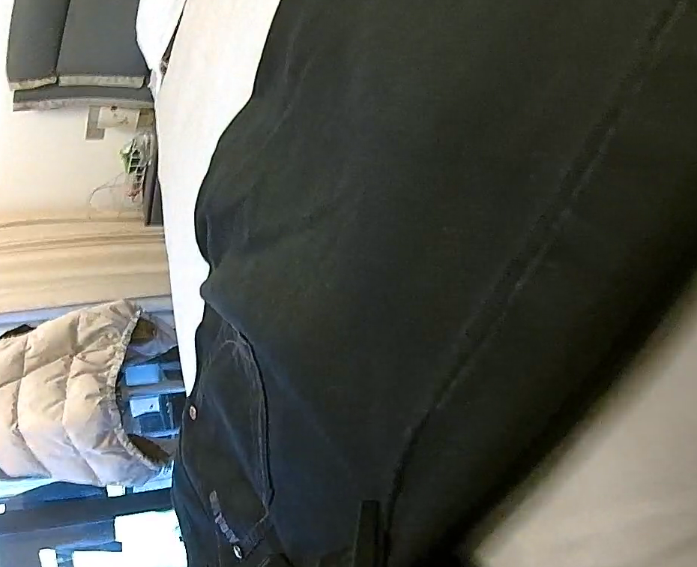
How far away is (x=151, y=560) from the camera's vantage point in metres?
2.119

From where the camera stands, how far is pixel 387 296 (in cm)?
12.7

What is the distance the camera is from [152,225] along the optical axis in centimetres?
185.6

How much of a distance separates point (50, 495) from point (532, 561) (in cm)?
160.3

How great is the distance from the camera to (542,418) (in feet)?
0.292

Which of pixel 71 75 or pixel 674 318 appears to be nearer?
pixel 674 318

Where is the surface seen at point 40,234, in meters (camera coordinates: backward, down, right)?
(-1.645, -0.285, -1.301)

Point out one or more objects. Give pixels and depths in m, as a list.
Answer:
- pants (499, 172): 0.095 m
- beige puffer jacket (63, 390): 1.047 m

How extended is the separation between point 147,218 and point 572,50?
197.7 cm

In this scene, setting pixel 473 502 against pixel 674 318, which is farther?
pixel 473 502

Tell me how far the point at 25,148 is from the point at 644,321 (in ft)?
7.275

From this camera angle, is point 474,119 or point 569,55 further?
point 474,119

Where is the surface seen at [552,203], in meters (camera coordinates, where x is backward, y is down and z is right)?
(-0.082, -0.017, 0.038)

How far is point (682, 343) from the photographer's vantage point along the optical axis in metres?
0.066

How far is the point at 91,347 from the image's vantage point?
1142 millimetres

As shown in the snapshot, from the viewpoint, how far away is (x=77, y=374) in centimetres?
108.1

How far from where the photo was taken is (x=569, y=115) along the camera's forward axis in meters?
0.078

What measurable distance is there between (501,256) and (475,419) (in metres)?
0.037
